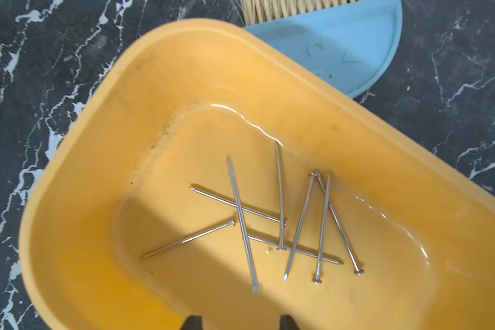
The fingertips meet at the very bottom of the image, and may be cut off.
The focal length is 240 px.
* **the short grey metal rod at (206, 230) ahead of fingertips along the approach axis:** 8.2 cm
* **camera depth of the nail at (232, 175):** 17.9 cm
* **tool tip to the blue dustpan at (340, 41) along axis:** 15.1 cm
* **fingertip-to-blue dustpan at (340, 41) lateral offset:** Right: 7.6 cm
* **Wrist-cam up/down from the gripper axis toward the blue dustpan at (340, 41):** Up
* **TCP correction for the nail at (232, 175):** Left: 0.7 cm / up: 1.8 cm
